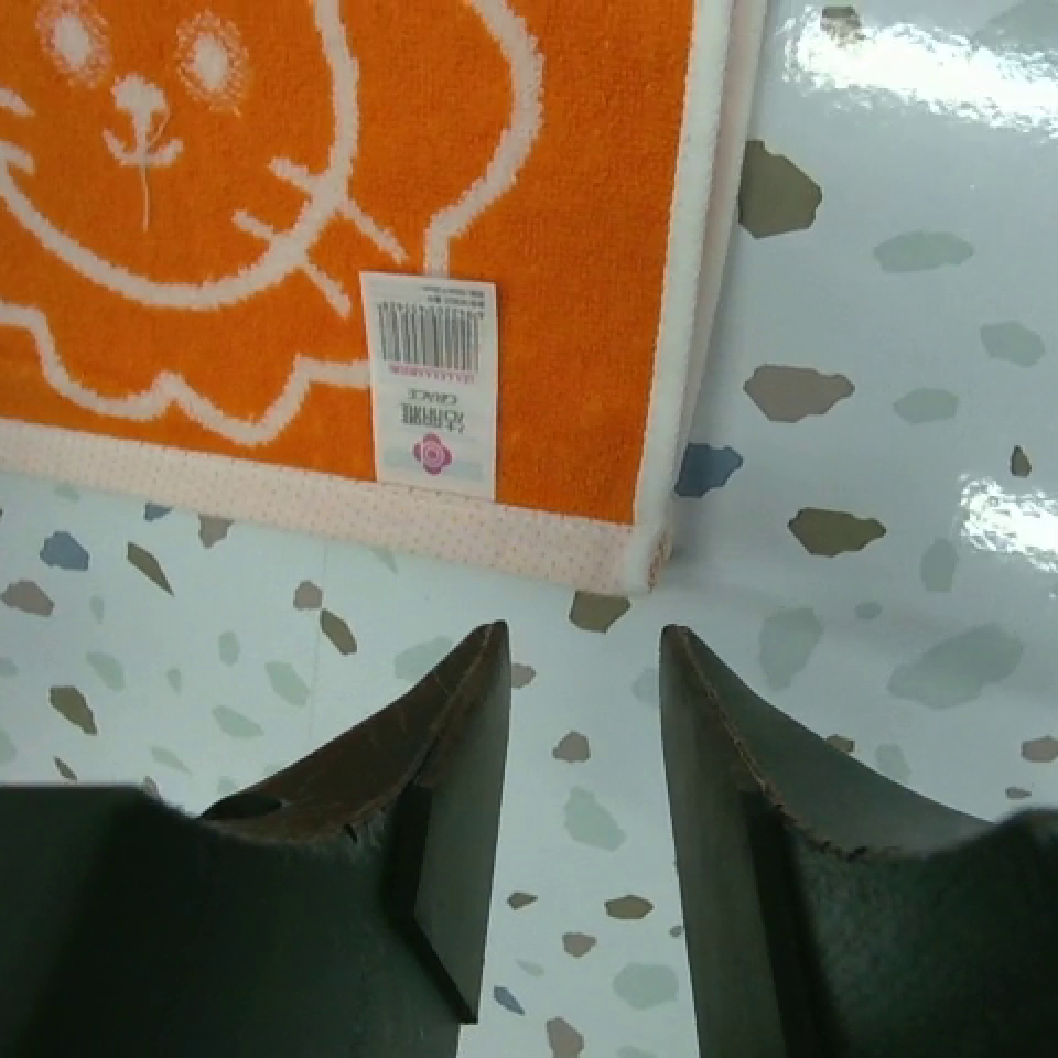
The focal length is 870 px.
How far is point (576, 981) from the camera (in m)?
0.253
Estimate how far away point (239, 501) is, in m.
0.217
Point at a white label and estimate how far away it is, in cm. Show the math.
Position in the image: (424, 375)
Edges: (429, 278), (429, 488)
Apparent size = 488 − 278 = 210 px
Actual size ≈ 4.7 cm
Depth = focal length × actual size / apparent size = 870 × 4.7 / 210 = 19.5 cm
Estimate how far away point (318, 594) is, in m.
0.230
